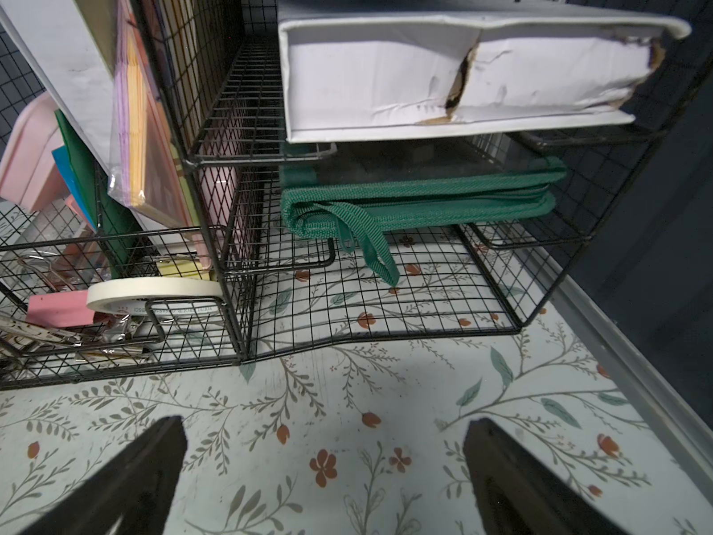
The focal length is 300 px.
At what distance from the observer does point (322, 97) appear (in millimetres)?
127

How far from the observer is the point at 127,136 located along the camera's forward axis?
15.2cm

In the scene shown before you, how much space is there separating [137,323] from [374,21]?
0.245 metres

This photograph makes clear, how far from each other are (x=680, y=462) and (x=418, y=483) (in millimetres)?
161

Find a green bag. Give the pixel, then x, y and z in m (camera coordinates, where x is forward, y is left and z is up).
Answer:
(418, 204), at (0.178, -0.035, 0.034)

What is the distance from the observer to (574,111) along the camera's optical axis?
0.154 meters

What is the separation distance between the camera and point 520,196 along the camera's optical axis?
187 mm

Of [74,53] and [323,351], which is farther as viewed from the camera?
[323,351]

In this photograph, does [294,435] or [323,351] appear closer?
[294,435]

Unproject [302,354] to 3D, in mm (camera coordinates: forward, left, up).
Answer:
(227, 43, -61)

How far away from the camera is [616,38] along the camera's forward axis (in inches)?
5.34

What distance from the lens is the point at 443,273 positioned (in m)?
0.288

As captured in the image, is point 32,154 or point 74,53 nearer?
point 74,53

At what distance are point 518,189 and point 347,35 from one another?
0.415 ft

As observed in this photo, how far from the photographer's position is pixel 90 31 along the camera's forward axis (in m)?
0.142

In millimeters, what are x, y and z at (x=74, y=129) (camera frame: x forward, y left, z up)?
(171, 179, 81)

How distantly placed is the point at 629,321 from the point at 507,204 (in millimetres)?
182

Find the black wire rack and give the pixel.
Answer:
[376,315]

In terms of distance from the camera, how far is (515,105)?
0.145m
